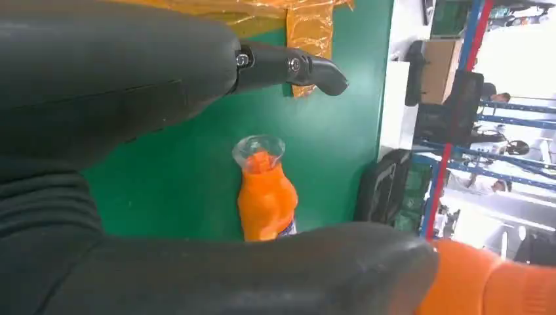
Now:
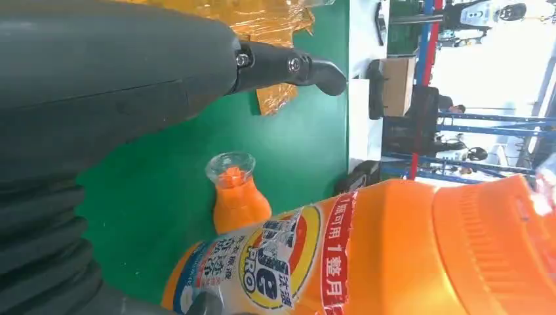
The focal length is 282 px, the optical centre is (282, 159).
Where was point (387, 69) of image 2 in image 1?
[429, 52]
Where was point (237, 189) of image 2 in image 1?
[264, 175]
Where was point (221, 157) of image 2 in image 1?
[249, 140]
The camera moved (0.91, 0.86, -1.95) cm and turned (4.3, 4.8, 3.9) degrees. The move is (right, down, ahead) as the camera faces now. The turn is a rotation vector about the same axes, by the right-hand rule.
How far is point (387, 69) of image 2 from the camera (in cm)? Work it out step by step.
Same point in image 1: (429, 52)
Lens distortion: small
With the camera's turn undone = (429, 52) rotated by (-4.3, -4.8, -3.9) degrees = (391, 71)
Parallax in x = 391 - 387 = 4 px, too small to triangulate
Depth by eye ≈ 101.6 cm
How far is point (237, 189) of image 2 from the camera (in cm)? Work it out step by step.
Same point in image 1: (264, 175)
Lens distortion: small
With the camera's turn undone = (264, 175) rotated by (-4.3, -4.8, -3.9) degrees = (242, 199)
Parallax in y = 199 - 189 = 10 px
Pixels from centre = 199 - 159 = 40 px
Depth = (focal length × move down - pixels from centre × move ahead) / parallax = (282 × 0.86 - 40 × (-1.95)) / 10 = (242.52 - (-78)) / 10 = 320.52 / 10 = 32.1 cm
